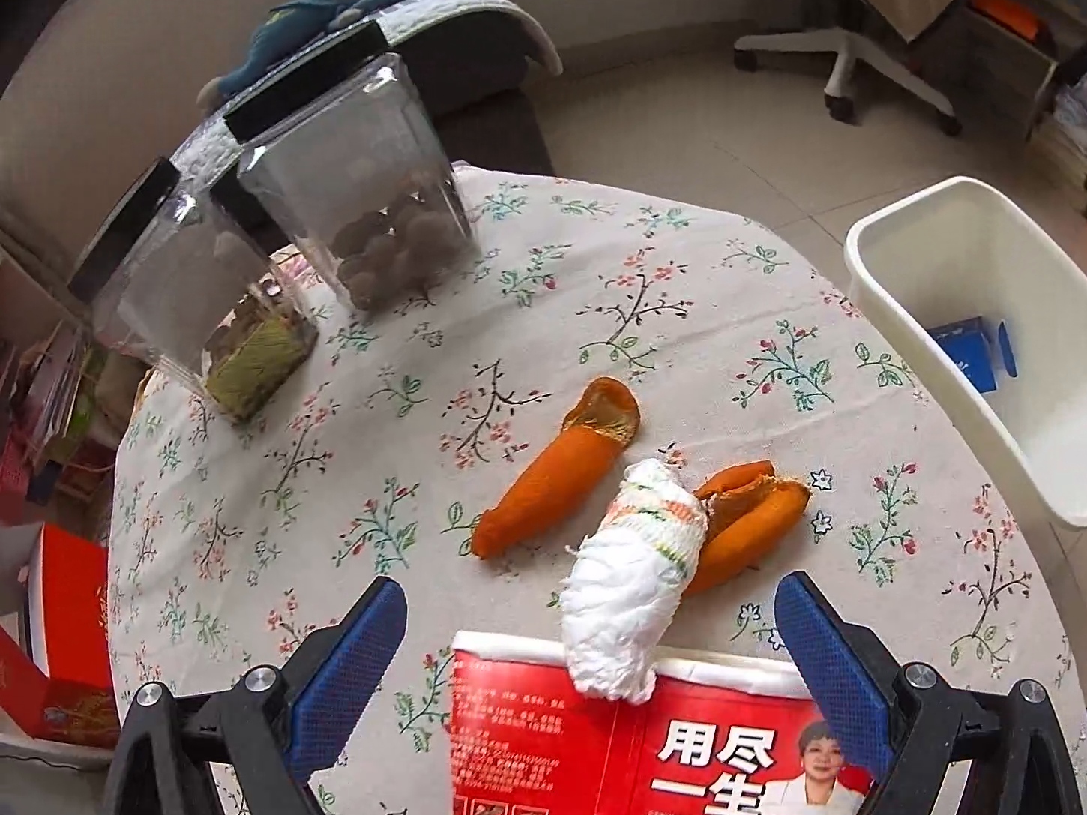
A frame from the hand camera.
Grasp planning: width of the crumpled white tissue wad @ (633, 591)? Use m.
0.033m
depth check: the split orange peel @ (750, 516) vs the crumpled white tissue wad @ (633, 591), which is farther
The split orange peel
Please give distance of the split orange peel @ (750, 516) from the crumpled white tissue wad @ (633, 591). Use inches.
2.3in
